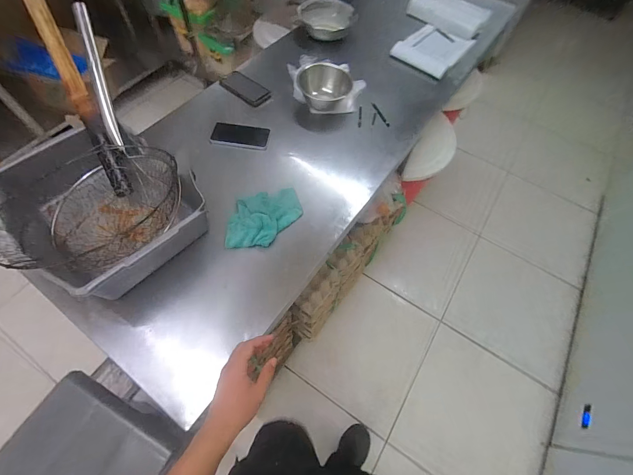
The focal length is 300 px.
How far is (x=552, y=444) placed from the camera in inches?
48.50

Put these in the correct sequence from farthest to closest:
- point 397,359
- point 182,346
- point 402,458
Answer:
point 397,359 > point 402,458 > point 182,346

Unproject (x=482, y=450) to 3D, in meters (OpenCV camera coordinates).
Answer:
(0.687, 0.881, 1.252)

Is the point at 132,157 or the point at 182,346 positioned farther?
the point at 132,157

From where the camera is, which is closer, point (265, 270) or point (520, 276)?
point (265, 270)

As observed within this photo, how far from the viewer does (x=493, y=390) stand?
1377 mm

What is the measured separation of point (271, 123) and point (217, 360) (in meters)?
0.678

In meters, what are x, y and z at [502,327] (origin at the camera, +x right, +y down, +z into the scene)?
(0.999, 0.481, 1.624)

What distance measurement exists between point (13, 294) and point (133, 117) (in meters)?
1.365

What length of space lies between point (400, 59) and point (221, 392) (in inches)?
48.74

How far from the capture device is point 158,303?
0.662m

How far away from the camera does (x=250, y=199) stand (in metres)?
0.771

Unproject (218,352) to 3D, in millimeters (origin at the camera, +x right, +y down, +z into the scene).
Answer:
(-201, 236, 621)

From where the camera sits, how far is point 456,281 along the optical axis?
5.480 ft

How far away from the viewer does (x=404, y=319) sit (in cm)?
151.7

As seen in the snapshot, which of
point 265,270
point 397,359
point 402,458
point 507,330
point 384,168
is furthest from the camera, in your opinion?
point 507,330

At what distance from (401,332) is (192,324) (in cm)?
113.0

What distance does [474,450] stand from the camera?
125.3 centimetres

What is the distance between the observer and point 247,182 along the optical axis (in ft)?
2.657

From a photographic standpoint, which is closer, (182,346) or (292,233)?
(182,346)

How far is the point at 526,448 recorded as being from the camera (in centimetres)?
123.2

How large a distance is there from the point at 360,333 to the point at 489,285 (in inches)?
31.60

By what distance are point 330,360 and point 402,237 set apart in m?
0.768
